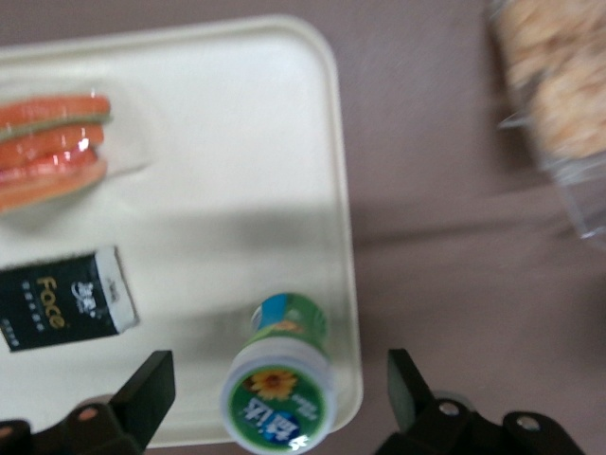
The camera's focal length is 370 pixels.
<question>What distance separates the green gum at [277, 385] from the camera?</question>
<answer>0.165 m</answer>
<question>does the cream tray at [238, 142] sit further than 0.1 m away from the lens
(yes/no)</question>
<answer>yes</answer>
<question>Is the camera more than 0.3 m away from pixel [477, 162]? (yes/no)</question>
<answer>no</answer>
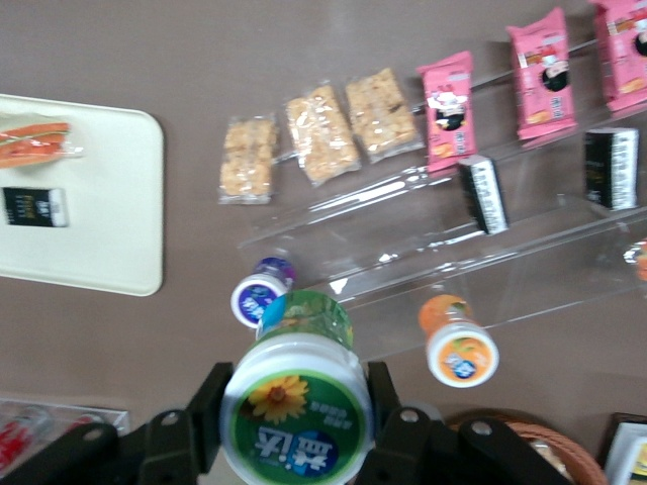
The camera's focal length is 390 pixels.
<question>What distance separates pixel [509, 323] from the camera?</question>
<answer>0.556 m</answer>
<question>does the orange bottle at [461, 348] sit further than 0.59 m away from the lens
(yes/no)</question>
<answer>no</answer>
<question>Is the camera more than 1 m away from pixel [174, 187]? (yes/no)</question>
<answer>no</answer>
